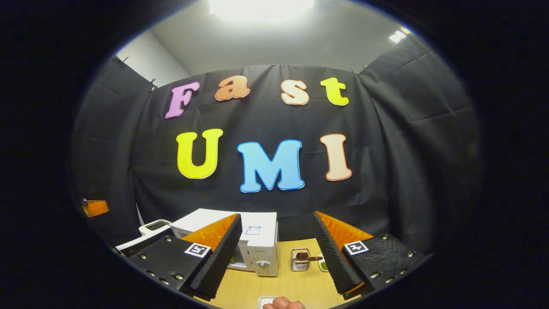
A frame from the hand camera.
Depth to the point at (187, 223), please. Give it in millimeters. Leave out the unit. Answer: 377
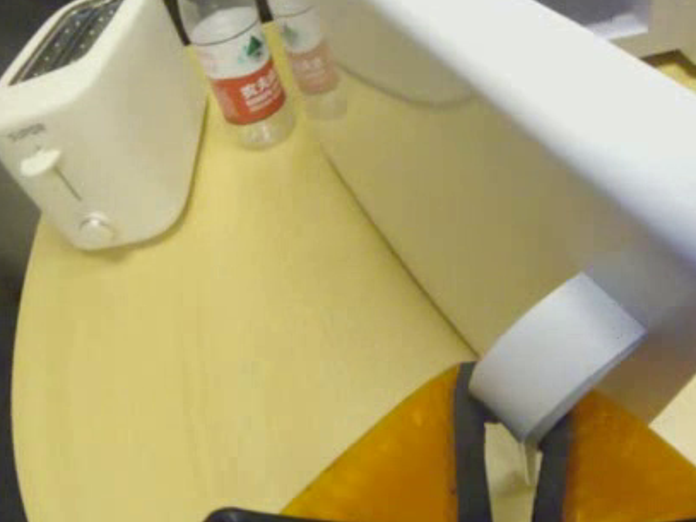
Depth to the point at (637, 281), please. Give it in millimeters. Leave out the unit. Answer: 105
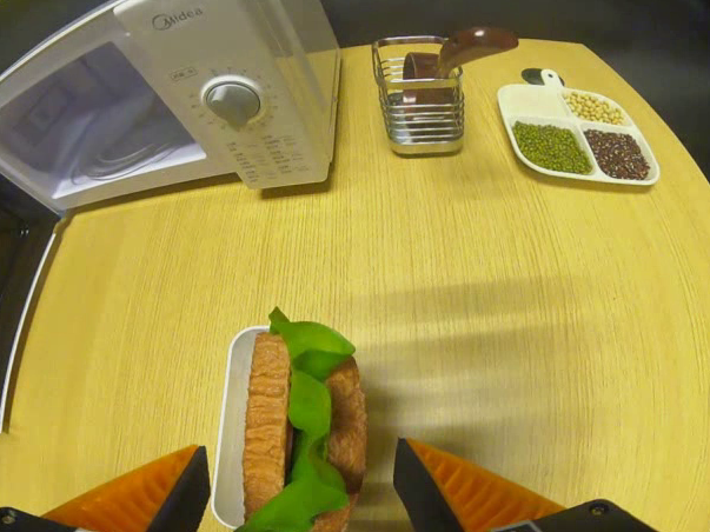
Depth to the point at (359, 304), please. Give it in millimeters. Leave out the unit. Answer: 269
